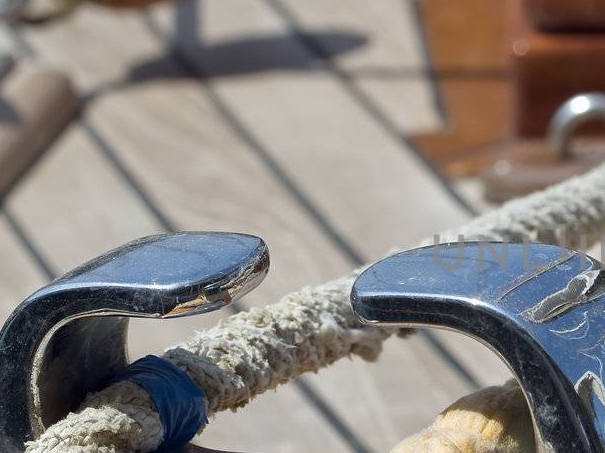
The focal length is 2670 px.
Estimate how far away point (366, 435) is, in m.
1.038
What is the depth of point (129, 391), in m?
0.760
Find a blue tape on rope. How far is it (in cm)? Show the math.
Location: (171, 398)
Opposite edges: (144, 357), (195, 435)
Span in pixels = √((195 - 144)² + (435 - 357)²) = 93 px
Real span ≈ 2.7 cm
Depth = focal length × real span / span in pixels = 2670 × 2.7 / 93 = 77.5 cm
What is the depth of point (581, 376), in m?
0.728
